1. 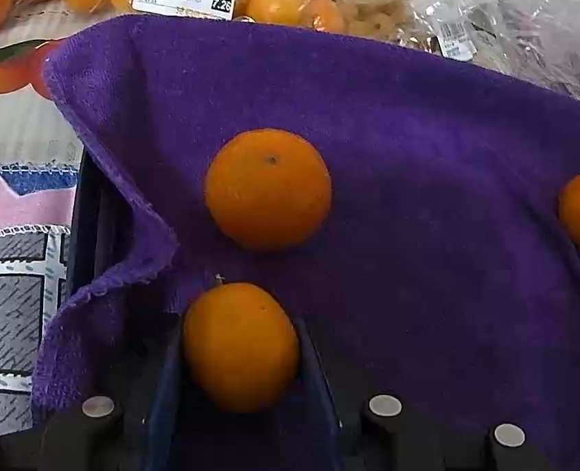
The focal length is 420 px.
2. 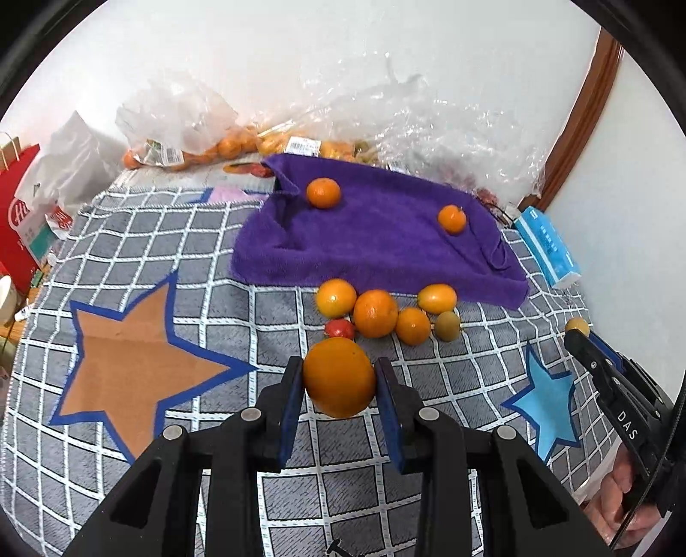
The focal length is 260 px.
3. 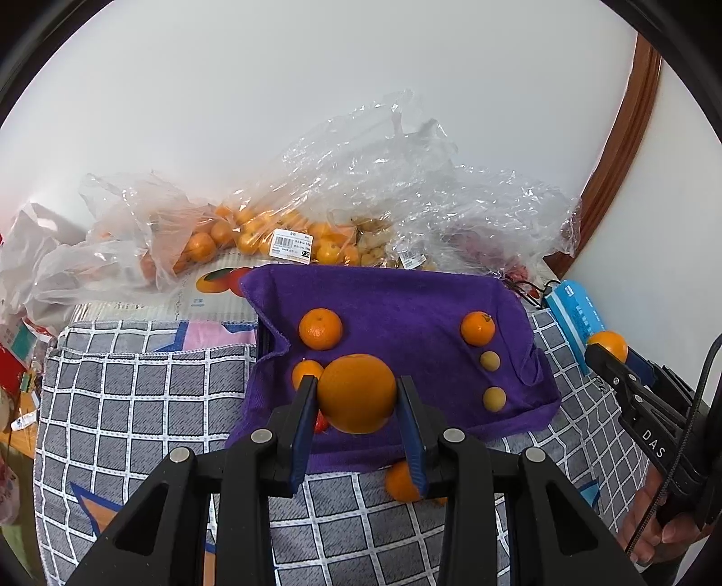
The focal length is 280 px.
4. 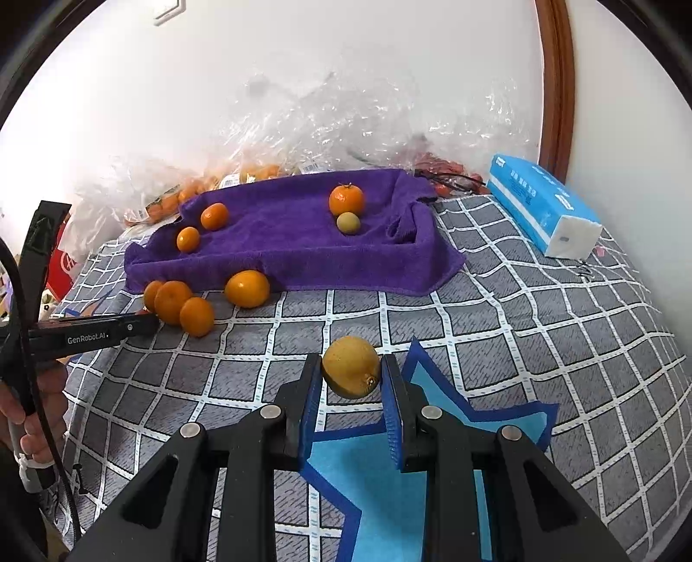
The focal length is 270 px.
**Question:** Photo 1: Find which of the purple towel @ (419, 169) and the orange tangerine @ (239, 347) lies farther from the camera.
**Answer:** purple towel

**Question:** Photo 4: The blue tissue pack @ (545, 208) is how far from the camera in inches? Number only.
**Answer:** 8

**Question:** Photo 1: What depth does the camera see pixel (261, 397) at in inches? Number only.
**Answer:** 4

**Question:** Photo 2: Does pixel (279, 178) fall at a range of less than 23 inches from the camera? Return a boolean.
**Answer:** true

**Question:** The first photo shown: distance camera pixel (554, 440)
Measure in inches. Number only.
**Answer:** 6

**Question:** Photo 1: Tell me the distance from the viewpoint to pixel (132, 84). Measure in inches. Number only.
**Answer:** 6

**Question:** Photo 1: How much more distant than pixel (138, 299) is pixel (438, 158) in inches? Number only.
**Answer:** 3

